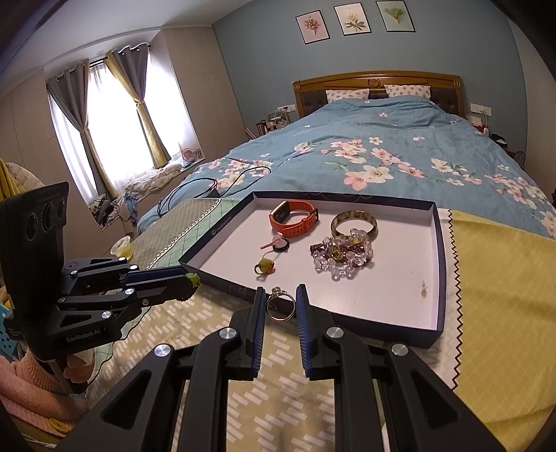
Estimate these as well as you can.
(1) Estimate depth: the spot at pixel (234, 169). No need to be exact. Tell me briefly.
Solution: Estimated at 99 centimeters.
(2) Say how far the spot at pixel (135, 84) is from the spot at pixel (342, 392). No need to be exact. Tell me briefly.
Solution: Somewhere around 292 centimeters.
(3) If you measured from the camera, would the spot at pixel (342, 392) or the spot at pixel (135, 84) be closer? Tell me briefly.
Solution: Going with the spot at pixel (342, 392).
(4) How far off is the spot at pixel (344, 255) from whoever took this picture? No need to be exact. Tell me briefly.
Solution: Approximately 23 centimeters.
